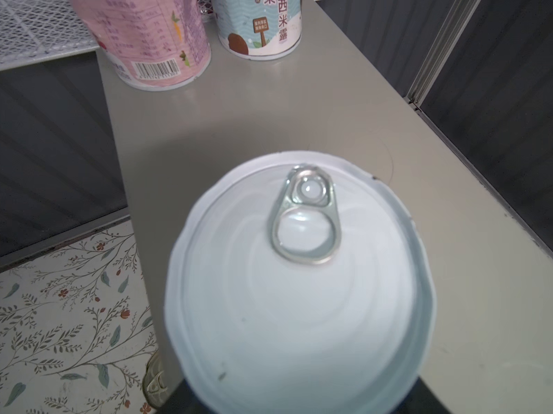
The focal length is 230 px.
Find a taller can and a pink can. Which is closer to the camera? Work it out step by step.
Taller can: pixel (259, 26), depth ≈ 17.9 cm
Pink can: pixel (151, 36), depth ≈ 14.7 cm
Depths: 14.7 < 17.9
Answer: pink can
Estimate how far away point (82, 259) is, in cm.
46.3
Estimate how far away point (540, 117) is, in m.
0.49
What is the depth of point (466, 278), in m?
0.13
